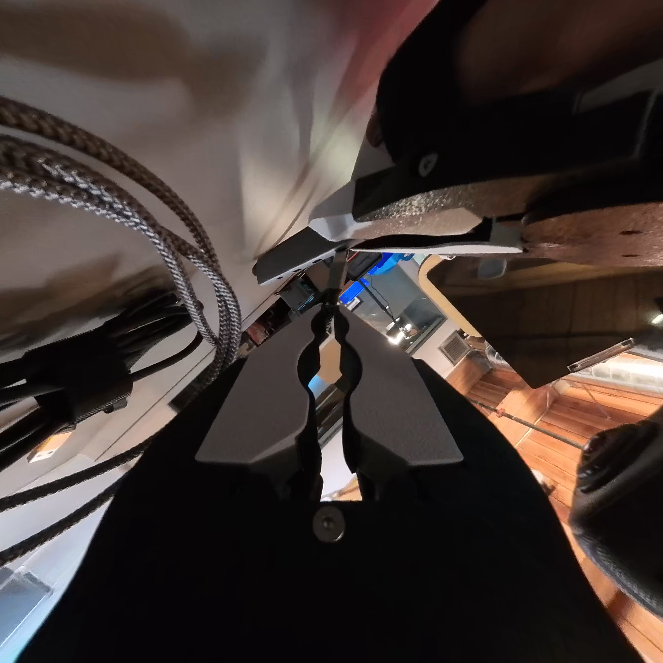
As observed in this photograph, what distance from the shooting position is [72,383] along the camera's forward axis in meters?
0.099

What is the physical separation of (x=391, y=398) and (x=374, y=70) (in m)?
0.155

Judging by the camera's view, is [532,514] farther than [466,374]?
No

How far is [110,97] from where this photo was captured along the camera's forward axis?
0.058m

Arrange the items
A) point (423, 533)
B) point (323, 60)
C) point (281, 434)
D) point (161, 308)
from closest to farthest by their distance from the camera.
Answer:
point (423, 533) < point (281, 434) < point (323, 60) < point (161, 308)

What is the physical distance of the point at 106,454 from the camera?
0.510m

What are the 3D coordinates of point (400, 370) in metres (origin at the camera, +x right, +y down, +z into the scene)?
(0.023, 0.013, 0.091)

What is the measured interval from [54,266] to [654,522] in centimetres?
15.7

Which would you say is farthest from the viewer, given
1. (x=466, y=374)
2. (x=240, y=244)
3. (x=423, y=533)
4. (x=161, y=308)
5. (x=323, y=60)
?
(x=466, y=374)

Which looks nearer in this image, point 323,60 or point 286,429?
point 286,429

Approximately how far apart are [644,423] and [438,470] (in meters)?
0.054

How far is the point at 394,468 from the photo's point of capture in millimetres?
65

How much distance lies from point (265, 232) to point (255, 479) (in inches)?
7.03

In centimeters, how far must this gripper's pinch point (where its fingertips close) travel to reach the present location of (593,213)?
11.2

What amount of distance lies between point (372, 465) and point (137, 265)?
11.5 centimetres

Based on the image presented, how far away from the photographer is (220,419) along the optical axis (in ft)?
0.245

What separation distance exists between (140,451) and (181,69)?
0.150m

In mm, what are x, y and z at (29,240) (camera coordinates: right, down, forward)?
(-75, -23, 69)

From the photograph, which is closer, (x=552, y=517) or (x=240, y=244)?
(x=552, y=517)

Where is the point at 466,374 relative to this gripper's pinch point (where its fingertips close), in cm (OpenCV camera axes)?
(206.7, 66.5, 409.9)

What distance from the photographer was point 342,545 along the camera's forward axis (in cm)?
4.8

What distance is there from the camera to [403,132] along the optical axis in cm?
8.4

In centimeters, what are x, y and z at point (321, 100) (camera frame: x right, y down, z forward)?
(-0.4, -10.0, 12.0)

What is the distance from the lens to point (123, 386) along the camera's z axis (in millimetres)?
115

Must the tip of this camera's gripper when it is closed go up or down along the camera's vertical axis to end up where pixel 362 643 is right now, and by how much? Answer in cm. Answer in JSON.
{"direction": "down", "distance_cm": 5.6}

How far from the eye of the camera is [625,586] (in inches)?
2.30

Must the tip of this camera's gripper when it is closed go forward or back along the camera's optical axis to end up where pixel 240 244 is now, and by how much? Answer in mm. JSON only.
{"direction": "forward", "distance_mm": 29}
